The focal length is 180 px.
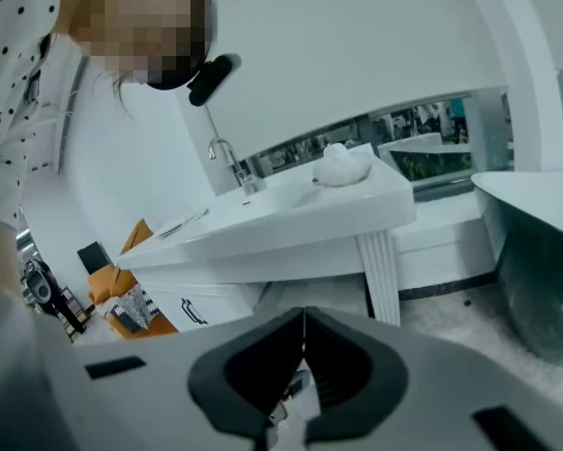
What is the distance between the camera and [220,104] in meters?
0.832

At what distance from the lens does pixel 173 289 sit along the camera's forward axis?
557 mm

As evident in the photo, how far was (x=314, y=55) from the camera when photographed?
1.895ft

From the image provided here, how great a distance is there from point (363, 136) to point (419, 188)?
1.614 ft

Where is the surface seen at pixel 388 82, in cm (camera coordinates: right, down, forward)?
(41.8, -58.4, 52.8)

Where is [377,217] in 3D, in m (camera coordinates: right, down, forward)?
(0.106, -0.009, 0.181)

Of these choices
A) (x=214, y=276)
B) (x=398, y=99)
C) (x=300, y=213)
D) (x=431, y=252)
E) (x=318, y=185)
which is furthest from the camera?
(x=431, y=252)

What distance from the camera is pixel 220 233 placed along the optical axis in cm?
28.0

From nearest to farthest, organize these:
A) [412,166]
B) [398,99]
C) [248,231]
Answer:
[248,231], [398,99], [412,166]

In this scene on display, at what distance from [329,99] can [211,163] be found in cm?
65.5

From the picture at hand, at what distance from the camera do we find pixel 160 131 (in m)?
0.842

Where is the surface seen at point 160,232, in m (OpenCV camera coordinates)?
(-0.549, 0.035, 0.753)

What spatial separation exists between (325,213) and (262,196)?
0.489 metres

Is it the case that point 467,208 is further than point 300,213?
Yes

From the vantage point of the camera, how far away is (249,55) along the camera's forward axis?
0.664m

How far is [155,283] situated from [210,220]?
1.047 ft

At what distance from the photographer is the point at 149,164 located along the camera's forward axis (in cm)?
98.3

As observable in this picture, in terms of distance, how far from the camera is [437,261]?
635mm

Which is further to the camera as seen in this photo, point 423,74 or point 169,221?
point 169,221

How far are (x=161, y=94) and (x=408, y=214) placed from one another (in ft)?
3.857

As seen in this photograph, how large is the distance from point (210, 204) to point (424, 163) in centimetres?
151.2

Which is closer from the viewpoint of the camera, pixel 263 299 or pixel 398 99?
pixel 263 299

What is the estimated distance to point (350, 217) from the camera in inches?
7.60
